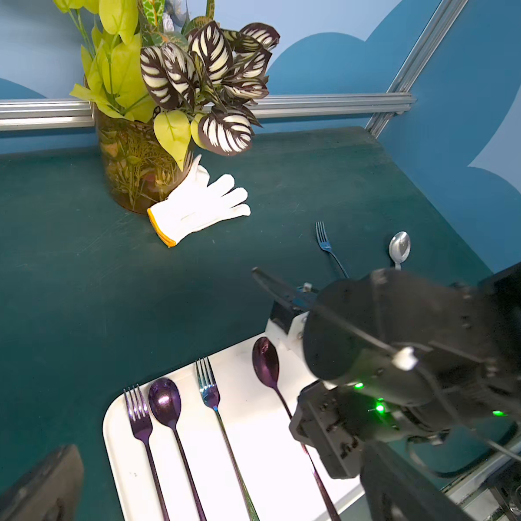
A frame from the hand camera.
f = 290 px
tool-frame up/down offset to the vase: 21 mm up.
lateral gap from the jaws to the vase: 116 mm left.
the purple fork at (135, 404) L/R of the fingertips: Left.
fingertip-to-white knit glove lateral offset: 43 mm left.
